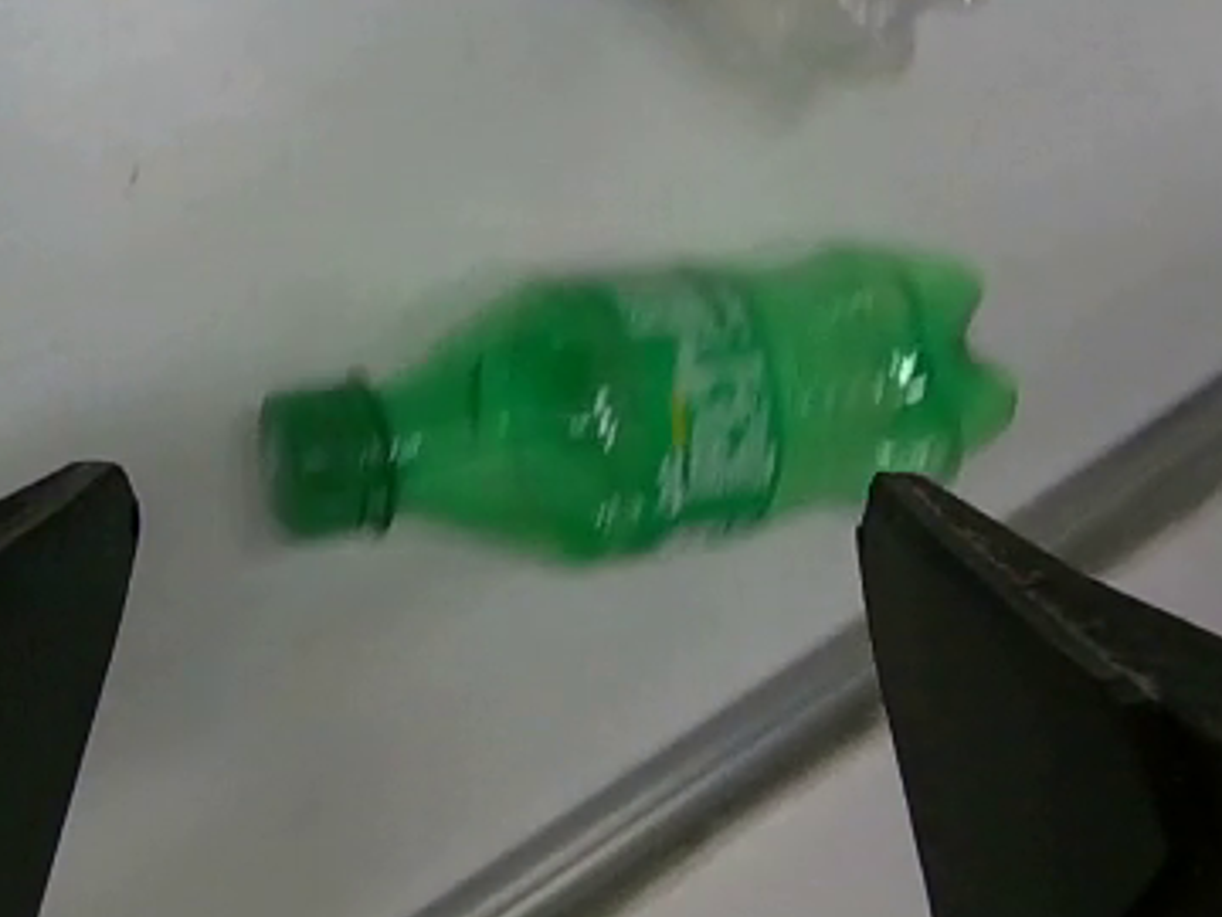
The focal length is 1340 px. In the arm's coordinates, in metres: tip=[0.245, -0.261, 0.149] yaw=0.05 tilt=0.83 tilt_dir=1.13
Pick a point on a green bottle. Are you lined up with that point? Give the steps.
Green bottle: pixel (619, 412)
Going straight down, the gripper lands at: (209, 325)
Error right in the image ≈ 0.062 m
Error up in the image ≈ -0.012 m
Image right, in the arm's axes = (cos(yaw), sin(yaw)) = (cos(0.05), sin(0.05)) = (0.999, 0.050)
Image up, in the arm's axes = (-sin(yaw), cos(yaw)) = (-0.050, 0.999)
Move = error right * image right + error up * image up = 0.062 * (0.999, 0.050) + (-0.012) * (-0.050, 0.999) = (0.063, -0.009) m
Goal = tip + move = (0.245, -0.261) + (0.063, -0.009) = (0.308, -0.270) m
Length of the move = sqrt(0.063^2 + (-0.009)^2) = 0.064 m
Lined up (within 0.02 m)? 0.064 >= 0.02, so no
